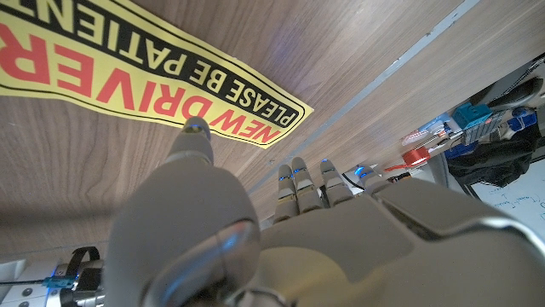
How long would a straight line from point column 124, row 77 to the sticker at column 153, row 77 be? 0.021 m.
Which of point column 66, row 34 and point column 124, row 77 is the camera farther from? Point column 124, row 77.
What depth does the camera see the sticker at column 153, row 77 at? 0.160 m.
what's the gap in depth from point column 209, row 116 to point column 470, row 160 0.900 m.
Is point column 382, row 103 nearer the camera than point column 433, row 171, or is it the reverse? Point column 382, row 103.
